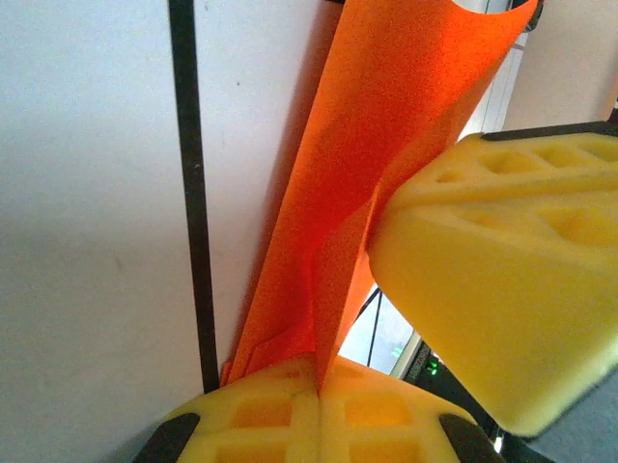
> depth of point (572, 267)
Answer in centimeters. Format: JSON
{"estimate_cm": 5.1}
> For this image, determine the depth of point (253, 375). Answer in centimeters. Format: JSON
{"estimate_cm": 7.8}
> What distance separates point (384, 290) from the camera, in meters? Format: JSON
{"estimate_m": 0.070}
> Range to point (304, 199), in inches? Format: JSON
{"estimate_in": 3.0}
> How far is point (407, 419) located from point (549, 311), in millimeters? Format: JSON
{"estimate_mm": 30}
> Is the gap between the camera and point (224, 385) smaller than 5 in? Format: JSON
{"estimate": true}
